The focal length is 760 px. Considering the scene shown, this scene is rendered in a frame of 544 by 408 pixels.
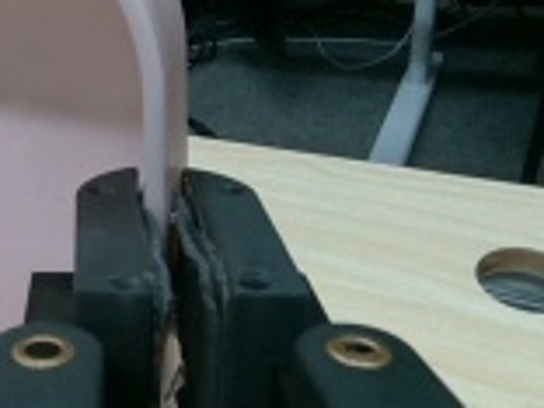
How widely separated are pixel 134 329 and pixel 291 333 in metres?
0.015

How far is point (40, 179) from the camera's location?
0.132m

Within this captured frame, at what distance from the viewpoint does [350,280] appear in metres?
0.440

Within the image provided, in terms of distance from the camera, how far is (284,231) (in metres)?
0.470

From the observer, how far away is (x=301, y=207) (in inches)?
19.34

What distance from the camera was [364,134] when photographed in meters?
1.667

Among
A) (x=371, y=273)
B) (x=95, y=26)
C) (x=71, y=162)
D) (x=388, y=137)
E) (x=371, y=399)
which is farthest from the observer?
(x=388, y=137)

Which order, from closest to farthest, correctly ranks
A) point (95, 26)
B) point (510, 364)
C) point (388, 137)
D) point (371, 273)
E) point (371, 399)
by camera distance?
point (371, 399) < point (95, 26) < point (510, 364) < point (371, 273) < point (388, 137)

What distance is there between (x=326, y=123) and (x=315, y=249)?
1264mm

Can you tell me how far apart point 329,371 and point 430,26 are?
1.684 meters

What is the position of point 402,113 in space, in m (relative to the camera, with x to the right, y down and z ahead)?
(0.261, -0.191, 1.683)

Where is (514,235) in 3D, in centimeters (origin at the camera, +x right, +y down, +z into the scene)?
(13.2, 1.7, 47.2)

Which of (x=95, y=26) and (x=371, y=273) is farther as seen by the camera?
(x=371, y=273)

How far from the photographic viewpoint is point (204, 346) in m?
0.079

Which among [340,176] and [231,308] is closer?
[231,308]

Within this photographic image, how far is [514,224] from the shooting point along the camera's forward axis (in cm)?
47.9

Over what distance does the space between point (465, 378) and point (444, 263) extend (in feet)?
0.262

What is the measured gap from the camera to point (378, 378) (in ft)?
0.227

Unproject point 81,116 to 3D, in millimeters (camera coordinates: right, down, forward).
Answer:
(-31, -14, 121)

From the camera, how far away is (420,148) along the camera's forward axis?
1.627 meters

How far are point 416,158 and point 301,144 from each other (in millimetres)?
226

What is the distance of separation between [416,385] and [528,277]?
0.411m
